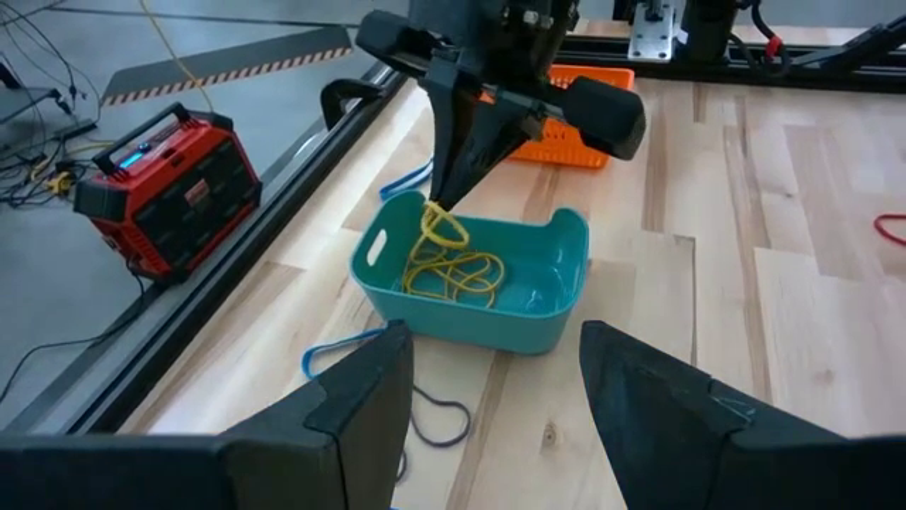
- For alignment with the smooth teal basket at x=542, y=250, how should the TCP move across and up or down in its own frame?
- right: 0.056 m, down: 0.060 m
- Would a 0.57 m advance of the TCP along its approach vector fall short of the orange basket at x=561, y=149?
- no
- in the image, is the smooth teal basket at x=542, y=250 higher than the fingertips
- yes
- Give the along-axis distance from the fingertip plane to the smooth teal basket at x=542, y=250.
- 0.242 m
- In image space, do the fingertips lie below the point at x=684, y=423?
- no
